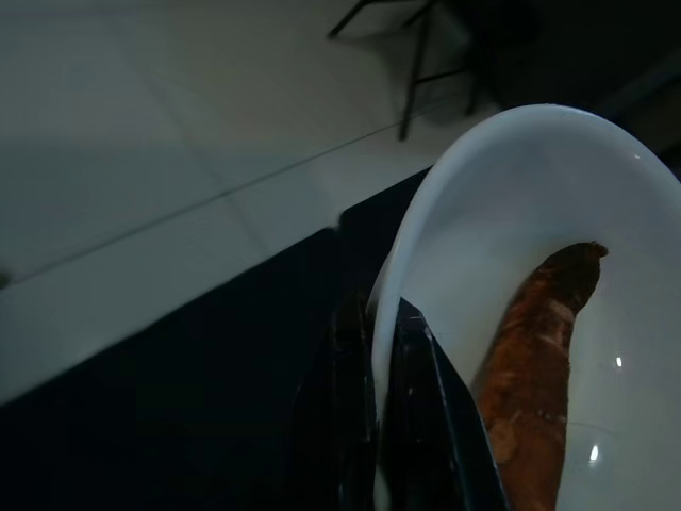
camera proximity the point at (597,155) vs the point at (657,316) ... point at (597,155)
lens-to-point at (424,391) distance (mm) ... 70
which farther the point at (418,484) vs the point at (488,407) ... point at (488,407)
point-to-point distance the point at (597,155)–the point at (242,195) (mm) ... 993
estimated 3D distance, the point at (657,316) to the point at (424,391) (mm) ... 131
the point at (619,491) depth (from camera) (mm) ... 140
